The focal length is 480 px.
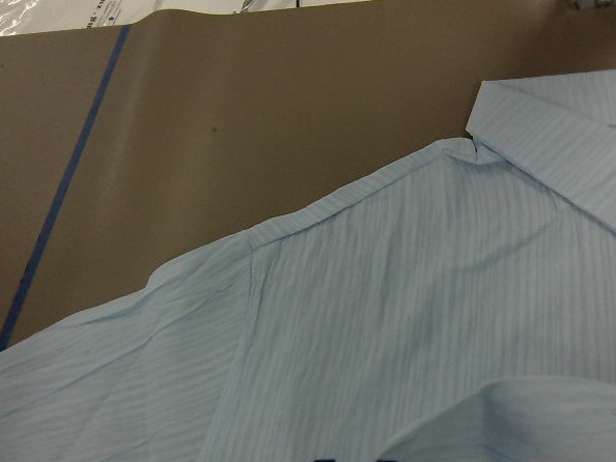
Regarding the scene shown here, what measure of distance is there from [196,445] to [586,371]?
20.9cm

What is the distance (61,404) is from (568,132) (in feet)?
1.16

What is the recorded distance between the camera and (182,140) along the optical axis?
0.37m

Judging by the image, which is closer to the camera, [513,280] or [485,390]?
[485,390]

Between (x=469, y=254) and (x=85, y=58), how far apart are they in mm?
378

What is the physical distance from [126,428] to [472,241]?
231 mm

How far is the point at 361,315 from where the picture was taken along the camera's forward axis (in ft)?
0.90

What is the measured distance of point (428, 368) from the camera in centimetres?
25.3

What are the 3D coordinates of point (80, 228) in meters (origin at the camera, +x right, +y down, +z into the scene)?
(-0.169, -0.002, 0.359)

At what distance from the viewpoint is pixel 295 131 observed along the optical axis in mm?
340

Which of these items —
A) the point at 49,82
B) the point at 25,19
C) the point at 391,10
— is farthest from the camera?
the point at 25,19

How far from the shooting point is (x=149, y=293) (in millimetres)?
317

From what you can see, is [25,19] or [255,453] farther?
[25,19]

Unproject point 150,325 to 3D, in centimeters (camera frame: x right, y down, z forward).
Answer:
(-10.0, 6.1, 30.7)

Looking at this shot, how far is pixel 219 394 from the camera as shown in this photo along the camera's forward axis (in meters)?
0.28

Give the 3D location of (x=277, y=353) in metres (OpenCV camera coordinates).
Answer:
(-0.018, 0.071, 0.279)

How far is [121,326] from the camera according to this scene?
31.3 cm

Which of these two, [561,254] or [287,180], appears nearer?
[561,254]

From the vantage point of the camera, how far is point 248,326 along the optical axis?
0.29 m

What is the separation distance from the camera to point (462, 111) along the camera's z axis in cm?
31.0

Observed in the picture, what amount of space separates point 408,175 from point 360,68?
0.318 feet

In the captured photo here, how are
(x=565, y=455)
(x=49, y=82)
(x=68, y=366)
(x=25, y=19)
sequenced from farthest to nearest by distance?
(x=25, y=19) > (x=49, y=82) > (x=68, y=366) > (x=565, y=455)

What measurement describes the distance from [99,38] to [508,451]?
45.8 centimetres
